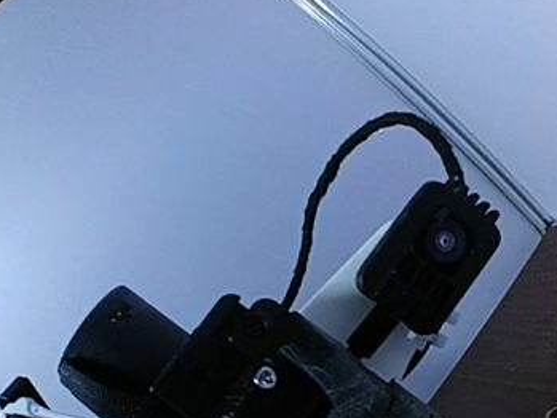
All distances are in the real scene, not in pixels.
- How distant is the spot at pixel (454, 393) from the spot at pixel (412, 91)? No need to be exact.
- 48 cm
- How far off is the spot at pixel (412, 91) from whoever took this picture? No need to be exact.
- 87 cm
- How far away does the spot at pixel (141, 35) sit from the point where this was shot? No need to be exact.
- 82 cm
